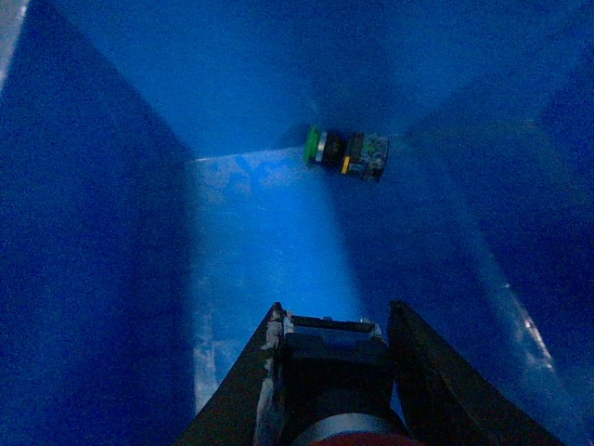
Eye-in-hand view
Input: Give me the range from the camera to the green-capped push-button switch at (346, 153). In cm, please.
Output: about 35.1 cm
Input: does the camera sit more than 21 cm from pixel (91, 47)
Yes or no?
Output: yes
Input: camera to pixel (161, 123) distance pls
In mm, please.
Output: about 335 mm
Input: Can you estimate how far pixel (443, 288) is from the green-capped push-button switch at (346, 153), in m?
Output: about 0.148 m
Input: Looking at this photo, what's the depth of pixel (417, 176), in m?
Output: about 0.379 m
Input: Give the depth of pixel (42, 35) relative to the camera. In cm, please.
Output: about 22.4 cm
